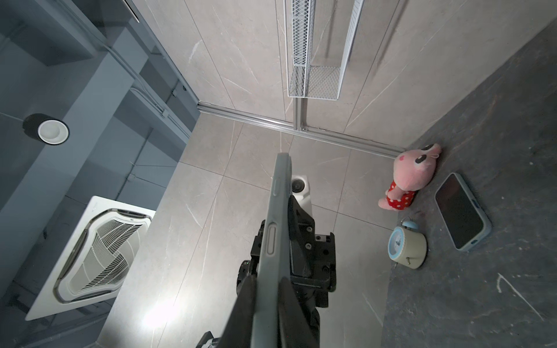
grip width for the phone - 0.07m.
